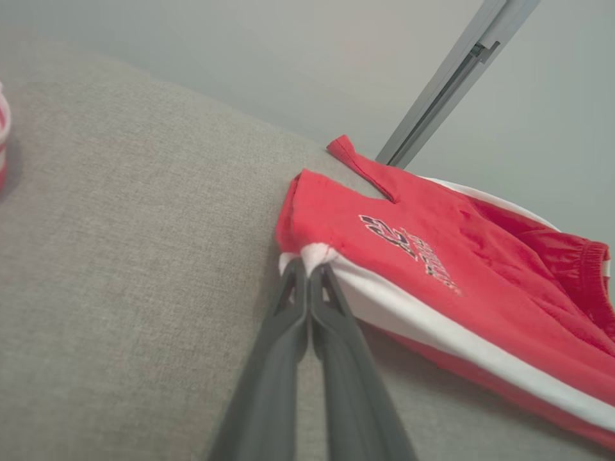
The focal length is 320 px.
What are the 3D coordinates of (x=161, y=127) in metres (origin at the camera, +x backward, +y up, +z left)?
(-0.202, 0.066, 0.094)

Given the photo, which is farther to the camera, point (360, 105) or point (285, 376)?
point (360, 105)

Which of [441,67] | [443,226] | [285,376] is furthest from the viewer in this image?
[441,67]

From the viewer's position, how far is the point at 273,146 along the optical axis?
9.80 inches

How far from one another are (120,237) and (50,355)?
0.052 meters

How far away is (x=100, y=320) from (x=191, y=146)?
12.3 cm

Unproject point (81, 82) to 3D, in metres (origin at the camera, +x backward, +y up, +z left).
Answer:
(-0.200, 0.096, 0.147)

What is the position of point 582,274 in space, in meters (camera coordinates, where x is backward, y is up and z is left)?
(-0.254, -0.037, -0.230)

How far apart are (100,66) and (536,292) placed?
14.24 inches

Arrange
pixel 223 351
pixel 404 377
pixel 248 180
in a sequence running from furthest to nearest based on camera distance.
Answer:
pixel 248 180 > pixel 404 377 > pixel 223 351

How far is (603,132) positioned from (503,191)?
0.646 ft

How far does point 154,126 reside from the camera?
19.8cm

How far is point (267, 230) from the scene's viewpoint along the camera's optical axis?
17.7 cm

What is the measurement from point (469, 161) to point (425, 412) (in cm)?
58.2

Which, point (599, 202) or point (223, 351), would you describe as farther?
point (599, 202)

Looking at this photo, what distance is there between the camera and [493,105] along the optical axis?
53.3cm

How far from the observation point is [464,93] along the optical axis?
1.707ft

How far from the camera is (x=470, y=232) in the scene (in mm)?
258

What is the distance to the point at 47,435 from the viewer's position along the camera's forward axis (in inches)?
3.50

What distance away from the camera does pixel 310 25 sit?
45.0 centimetres

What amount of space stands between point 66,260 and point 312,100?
48.2 cm

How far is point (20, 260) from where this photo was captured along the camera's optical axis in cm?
11.4

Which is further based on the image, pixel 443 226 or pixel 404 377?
pixel 443 226
